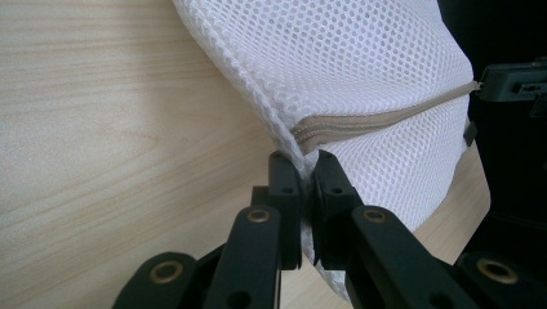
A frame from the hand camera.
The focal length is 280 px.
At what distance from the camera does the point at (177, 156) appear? 15.7 cm
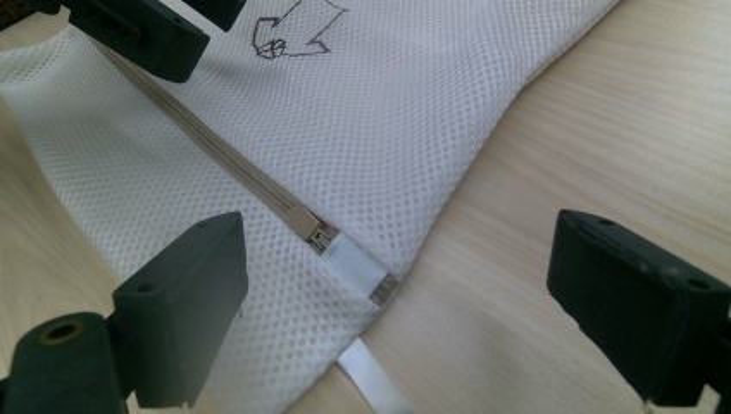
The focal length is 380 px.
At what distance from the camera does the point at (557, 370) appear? 12.7 cm
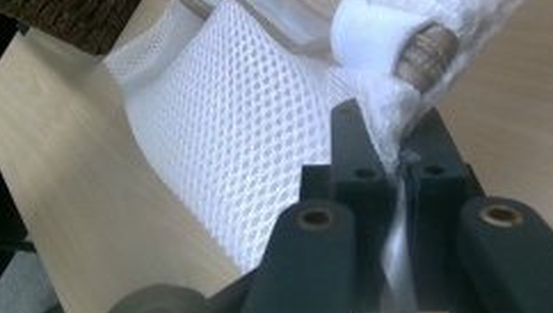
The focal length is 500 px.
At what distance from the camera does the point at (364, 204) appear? 8.0 cm
